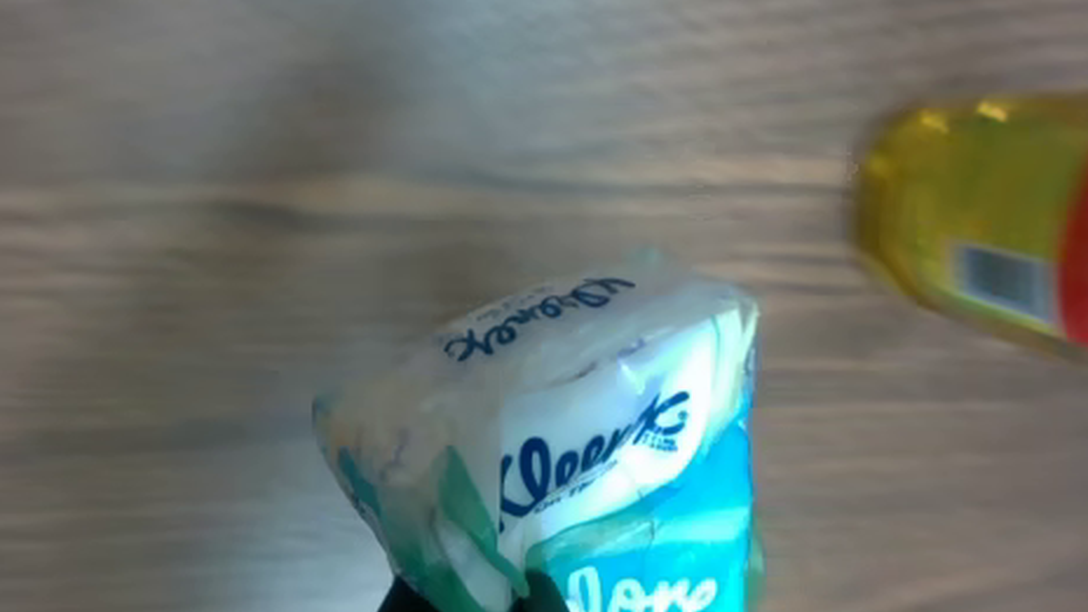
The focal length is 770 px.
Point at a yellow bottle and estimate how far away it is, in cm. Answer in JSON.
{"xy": [1037, 198], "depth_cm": 17.3}
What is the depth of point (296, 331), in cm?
23.3
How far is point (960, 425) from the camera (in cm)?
26.9
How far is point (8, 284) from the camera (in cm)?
21.9
